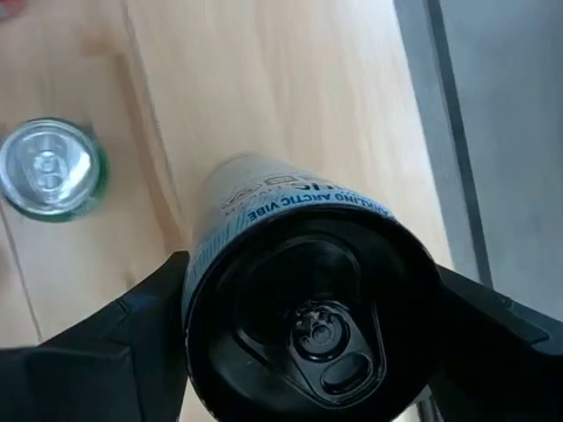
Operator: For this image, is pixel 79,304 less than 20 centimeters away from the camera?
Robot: no
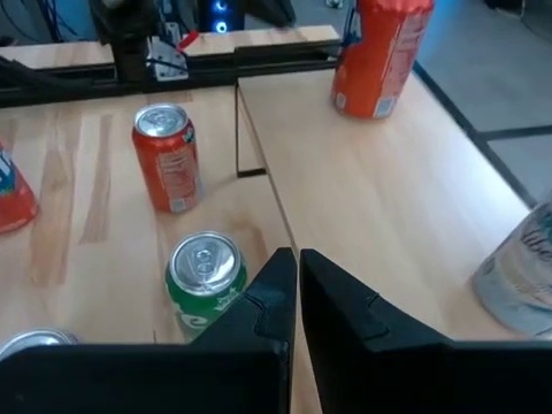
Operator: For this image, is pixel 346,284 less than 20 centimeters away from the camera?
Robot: yes
